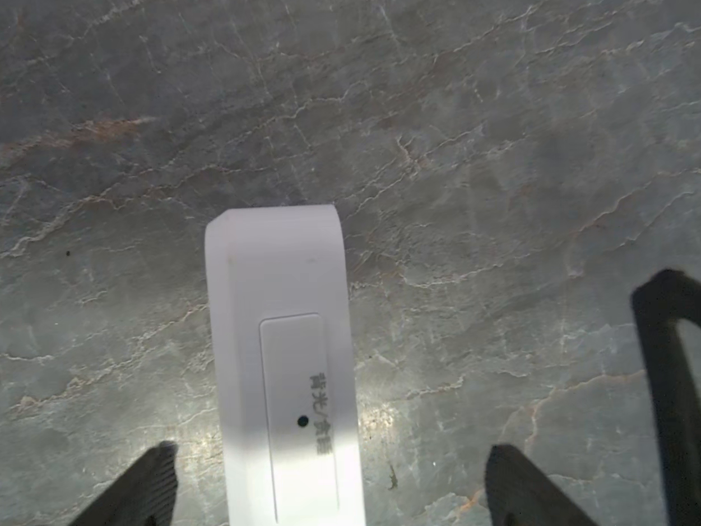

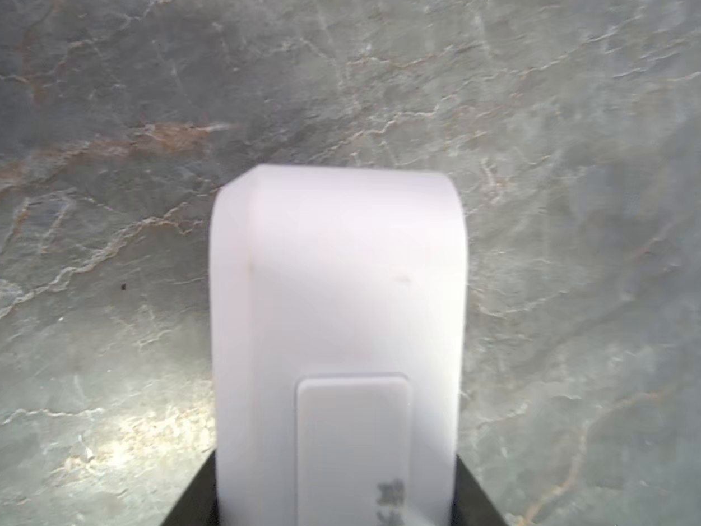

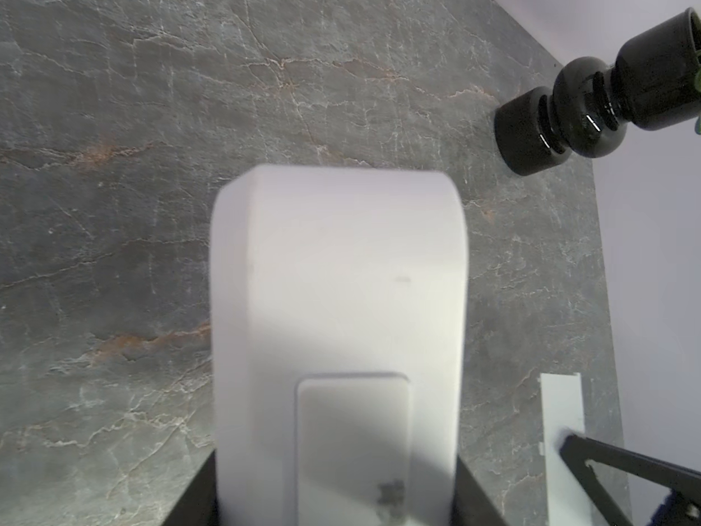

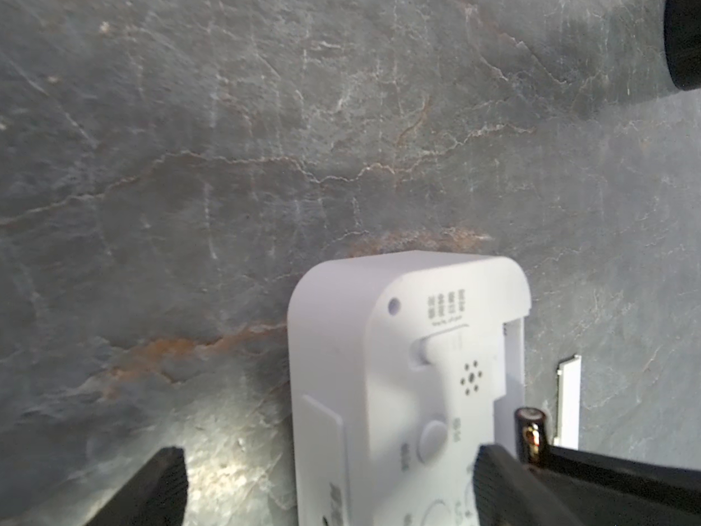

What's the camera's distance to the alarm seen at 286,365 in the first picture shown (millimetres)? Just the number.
121

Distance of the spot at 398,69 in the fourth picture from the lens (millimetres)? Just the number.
157

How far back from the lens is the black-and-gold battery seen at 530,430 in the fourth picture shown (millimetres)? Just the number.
116

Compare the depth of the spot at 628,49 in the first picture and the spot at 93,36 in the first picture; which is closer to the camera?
spot at 93,36 in the first picture

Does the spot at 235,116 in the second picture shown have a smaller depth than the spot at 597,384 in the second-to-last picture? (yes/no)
yes

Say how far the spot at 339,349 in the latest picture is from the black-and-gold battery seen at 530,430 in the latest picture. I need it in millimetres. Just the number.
62

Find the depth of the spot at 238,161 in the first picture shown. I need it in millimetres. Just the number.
191

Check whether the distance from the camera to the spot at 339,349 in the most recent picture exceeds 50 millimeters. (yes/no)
yes

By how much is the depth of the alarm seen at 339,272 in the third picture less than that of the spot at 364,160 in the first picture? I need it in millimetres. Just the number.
149

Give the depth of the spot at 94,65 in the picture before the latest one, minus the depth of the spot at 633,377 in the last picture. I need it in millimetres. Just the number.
-122

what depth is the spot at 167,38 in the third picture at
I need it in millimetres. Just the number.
237

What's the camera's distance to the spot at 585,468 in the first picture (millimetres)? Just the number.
244

